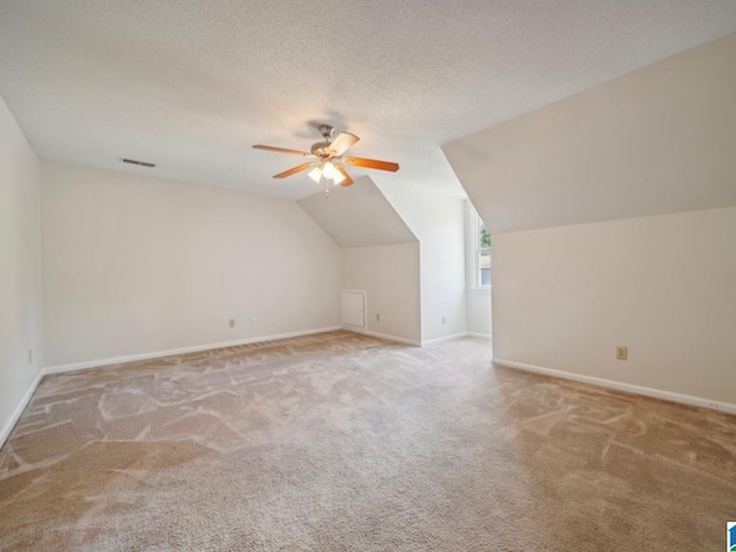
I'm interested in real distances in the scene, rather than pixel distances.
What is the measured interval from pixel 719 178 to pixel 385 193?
321cm

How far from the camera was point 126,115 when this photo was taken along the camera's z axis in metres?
2.70

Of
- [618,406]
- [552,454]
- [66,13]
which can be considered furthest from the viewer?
[618,406]

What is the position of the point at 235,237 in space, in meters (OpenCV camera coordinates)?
(-2.03, -0.60, 5.14)

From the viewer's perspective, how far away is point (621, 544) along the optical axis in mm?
1301

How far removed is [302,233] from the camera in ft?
19.2

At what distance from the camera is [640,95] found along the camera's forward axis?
2.04 metres

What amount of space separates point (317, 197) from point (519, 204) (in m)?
3.17

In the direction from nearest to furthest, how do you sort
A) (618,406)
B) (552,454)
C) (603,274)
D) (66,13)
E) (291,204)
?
(66,13) < (552,454) < (618,406) < (603,274) < (291,204)

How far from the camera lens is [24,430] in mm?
2547

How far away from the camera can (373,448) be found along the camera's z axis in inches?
83.4

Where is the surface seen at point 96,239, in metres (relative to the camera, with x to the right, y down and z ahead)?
(-3.30, -0.44, 4.14)

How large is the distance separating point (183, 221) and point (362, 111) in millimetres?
3375

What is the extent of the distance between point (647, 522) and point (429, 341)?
3.55 m

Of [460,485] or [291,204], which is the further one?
[291,204]

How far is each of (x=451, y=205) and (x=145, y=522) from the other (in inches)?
198

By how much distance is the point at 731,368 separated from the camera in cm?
239

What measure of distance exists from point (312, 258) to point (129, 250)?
2.64 metres

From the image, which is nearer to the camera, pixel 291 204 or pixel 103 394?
pixel 103 394

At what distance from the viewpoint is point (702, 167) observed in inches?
88.2

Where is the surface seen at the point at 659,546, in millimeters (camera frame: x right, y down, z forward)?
(1220, 1130, 1282)

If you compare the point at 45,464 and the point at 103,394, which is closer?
the point at 45,464

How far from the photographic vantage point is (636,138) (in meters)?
2.28
